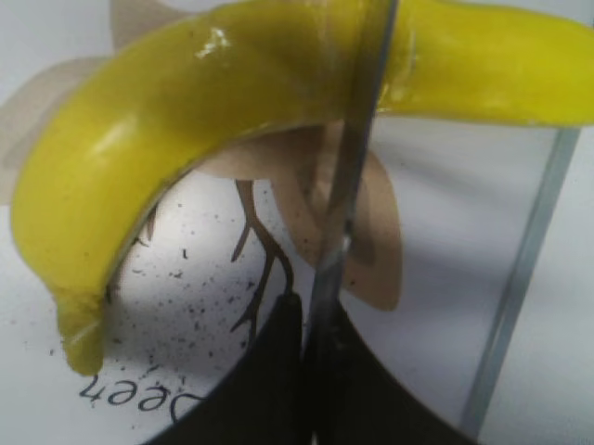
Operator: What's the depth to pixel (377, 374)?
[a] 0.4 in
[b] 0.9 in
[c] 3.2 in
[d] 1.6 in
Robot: c
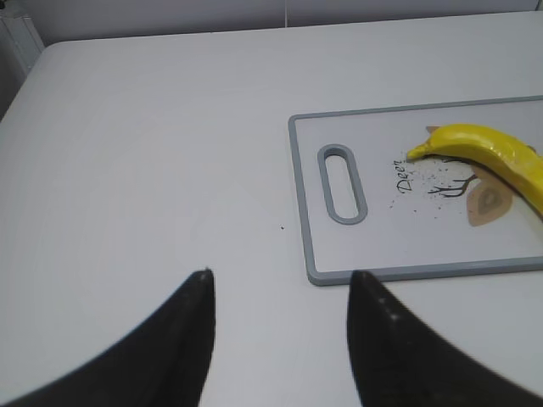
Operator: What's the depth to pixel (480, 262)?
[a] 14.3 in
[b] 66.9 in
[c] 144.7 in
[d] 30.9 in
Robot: a
